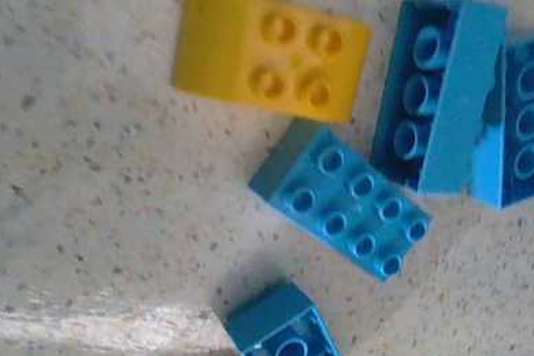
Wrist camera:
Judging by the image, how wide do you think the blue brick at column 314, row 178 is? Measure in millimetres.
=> 31 millimetres wide.
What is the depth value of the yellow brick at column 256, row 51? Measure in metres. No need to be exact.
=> It's about 0.15 metres away.
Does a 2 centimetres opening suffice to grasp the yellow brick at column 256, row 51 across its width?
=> No.
